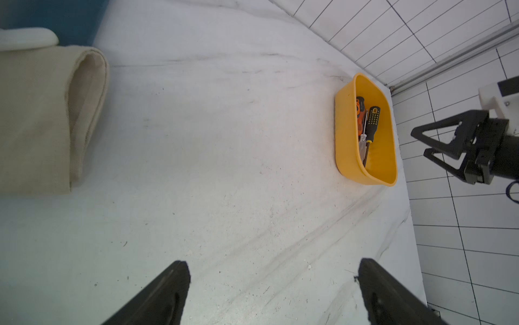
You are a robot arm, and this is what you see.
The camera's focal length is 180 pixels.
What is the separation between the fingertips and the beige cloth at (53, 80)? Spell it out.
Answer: twenty-three centimetres
